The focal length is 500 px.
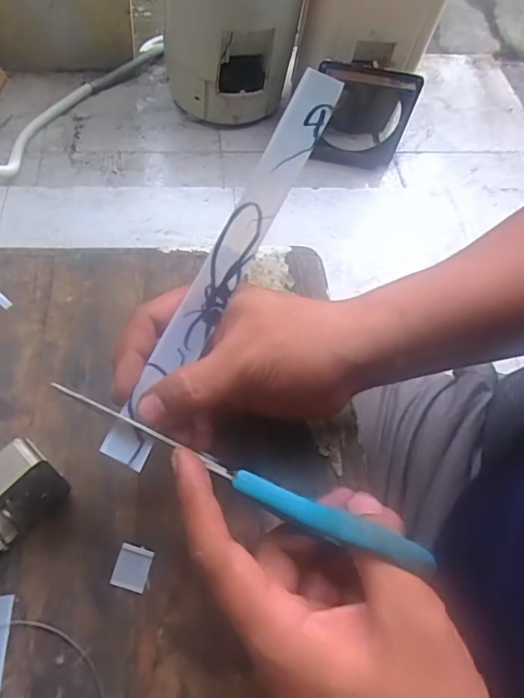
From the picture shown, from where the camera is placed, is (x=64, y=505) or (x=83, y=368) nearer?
(x=64, y=505)

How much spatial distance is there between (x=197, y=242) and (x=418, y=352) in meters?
1.024

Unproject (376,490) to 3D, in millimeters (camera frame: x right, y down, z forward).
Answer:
(100, 123, 482)

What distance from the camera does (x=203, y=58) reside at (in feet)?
4.800

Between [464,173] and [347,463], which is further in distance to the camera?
[464,173]

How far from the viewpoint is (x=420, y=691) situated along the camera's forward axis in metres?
0.193

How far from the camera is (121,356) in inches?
10.00

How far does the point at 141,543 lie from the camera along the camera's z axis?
0.291m

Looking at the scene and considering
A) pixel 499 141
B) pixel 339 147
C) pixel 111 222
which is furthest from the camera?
pixel 499 141

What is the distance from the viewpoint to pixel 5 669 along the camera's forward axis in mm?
258

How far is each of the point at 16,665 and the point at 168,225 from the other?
1.080 meters

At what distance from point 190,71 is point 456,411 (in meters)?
1.464

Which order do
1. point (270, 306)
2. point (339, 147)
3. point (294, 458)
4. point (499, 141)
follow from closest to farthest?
point (270, 306), point (294, 458), point (339, 147), point (499, 141)

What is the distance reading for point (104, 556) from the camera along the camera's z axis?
286mm

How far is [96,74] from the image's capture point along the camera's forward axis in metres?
1.814

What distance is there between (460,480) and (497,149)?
1783 millimetres

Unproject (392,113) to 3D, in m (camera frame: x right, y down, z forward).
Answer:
(0.458, -0.840, 1.718)

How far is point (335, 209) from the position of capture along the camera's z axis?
4.271 ft

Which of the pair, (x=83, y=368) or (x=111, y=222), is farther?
(x=111, y=222)

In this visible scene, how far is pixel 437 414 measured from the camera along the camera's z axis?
1.608 ft

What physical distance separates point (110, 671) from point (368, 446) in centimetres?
30.7

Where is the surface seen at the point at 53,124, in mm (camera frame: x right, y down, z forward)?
(-745, -802, 1613)

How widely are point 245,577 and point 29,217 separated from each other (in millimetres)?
1234
